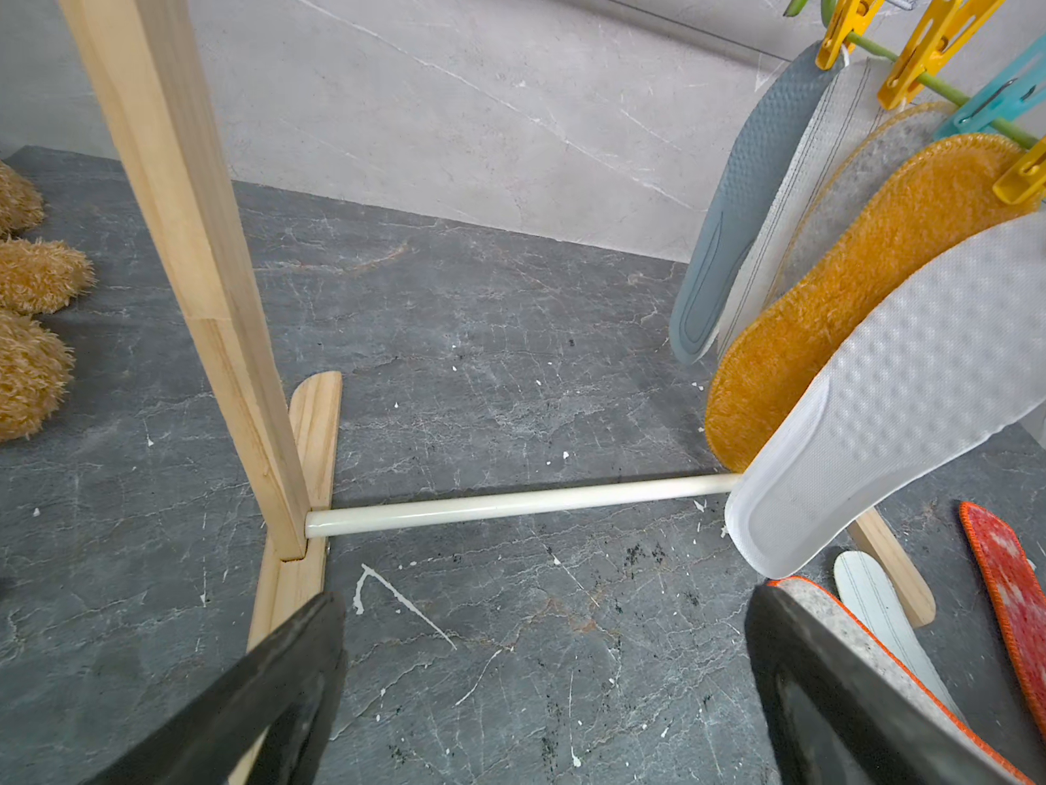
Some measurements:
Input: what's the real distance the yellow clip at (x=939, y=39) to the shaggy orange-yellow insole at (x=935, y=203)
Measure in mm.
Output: 72
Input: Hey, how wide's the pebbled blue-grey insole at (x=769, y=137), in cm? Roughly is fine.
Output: 4
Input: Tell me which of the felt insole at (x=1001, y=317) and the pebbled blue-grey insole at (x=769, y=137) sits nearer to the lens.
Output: felt insole
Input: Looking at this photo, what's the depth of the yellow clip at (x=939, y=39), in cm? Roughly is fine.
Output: 21
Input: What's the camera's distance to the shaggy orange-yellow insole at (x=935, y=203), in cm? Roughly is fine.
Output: 21
